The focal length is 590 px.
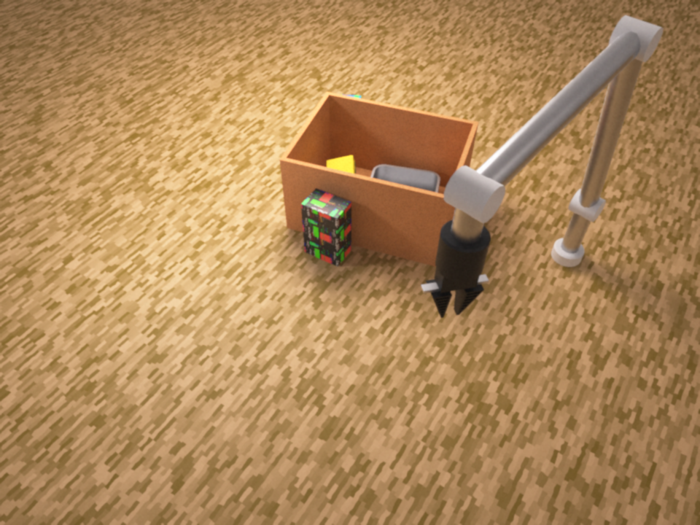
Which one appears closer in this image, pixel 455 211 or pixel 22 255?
pixel 455 211

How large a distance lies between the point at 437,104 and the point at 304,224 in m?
0.764

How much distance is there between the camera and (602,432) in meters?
1.136

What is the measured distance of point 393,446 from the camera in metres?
1.115

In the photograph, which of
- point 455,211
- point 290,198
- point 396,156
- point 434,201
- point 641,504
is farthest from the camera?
point 396,156

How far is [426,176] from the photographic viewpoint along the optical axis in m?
1.570

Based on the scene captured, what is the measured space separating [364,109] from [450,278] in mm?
801

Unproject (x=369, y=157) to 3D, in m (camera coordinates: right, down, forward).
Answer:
(0.053, -0.292, 1.624)

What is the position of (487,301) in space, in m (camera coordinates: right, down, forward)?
(0.316, 0.090, 1.350)

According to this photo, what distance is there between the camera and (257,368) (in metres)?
1.228

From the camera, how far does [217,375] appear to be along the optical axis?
1.216 metres

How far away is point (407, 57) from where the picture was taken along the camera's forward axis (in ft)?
6.814

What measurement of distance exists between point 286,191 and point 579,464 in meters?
0.858

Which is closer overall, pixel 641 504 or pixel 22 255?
pixel 641 504

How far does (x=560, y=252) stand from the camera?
1.405 m

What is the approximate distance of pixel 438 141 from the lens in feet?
4.951

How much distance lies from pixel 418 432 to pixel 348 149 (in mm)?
823

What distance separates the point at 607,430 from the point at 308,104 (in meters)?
1.281

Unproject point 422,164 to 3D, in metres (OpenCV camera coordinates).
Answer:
(0.195, -0.264, 1.580)

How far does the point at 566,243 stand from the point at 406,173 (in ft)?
1.474

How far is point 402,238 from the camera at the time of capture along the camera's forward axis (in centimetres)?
138.9

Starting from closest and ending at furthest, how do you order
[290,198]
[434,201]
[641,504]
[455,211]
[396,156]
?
[455,211] → [641,504] → [434,201] → [290,198] → [396,156]
